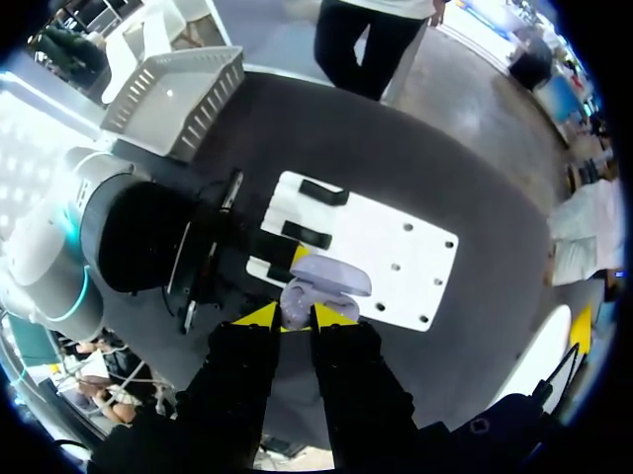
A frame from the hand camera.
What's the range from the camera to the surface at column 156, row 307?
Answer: 29.7 centimetres
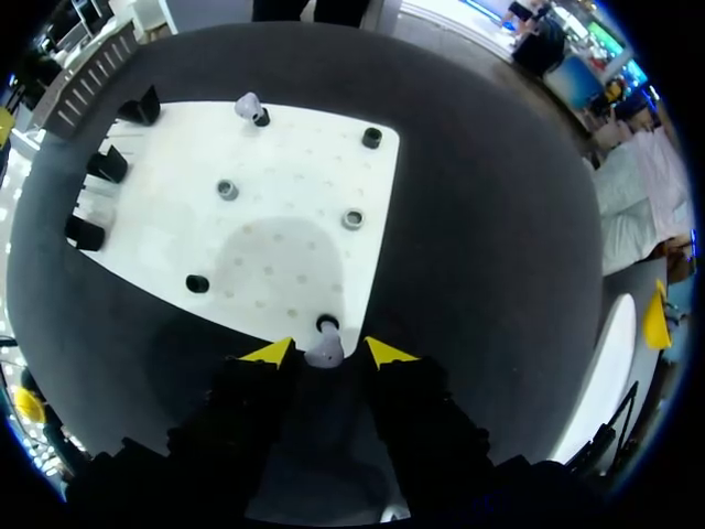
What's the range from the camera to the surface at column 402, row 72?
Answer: 16.8 centimetres
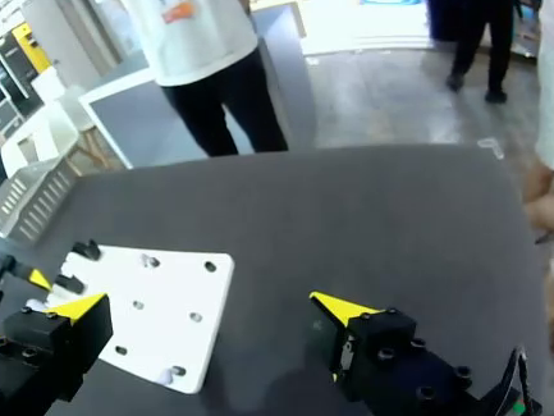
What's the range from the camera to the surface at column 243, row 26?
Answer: 64.6 centimetres
